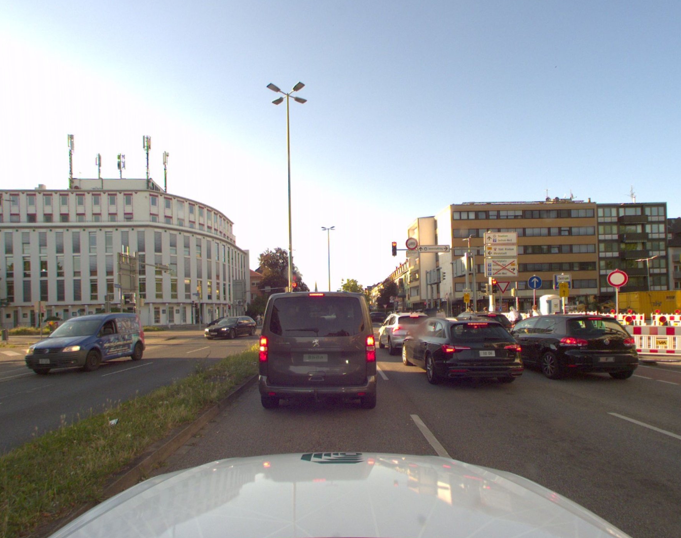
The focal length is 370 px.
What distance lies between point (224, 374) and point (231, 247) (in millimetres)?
69843

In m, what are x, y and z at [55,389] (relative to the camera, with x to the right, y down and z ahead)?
(-6.40, 2.67, 7.88)

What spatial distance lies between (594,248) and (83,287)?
3155 inches

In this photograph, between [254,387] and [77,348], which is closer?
[254,387]

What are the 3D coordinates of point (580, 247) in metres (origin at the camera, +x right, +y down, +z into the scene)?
(38.15, -3.13, 62.11)

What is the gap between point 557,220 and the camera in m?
62.2

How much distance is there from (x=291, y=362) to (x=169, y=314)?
2398 inches

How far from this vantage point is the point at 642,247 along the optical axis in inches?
2485

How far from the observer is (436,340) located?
7.85 m

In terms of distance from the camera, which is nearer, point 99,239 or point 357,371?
point 357,371

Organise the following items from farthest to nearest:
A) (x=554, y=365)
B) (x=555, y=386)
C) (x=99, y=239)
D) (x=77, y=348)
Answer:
(x=99, y=239)
(x=77, y=348)
(x=554, y=365)
(x=555, y=386)

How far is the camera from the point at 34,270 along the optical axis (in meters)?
54.6

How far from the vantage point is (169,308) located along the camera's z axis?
5973 centimetres

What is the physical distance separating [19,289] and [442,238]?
66.6 meters

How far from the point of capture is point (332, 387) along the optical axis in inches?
209

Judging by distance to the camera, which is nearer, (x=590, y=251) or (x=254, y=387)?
(x=254, y=387)

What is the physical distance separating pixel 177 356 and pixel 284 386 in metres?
10.8

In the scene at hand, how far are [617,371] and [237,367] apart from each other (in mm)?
8766

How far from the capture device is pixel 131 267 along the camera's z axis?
88.5 feet

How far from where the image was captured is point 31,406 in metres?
6.27

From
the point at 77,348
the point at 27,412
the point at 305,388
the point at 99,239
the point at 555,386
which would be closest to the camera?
the point at 305,388

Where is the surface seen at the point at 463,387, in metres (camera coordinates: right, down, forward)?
(2.37, 2.27, 7.14)

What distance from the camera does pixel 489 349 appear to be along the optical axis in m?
7.31
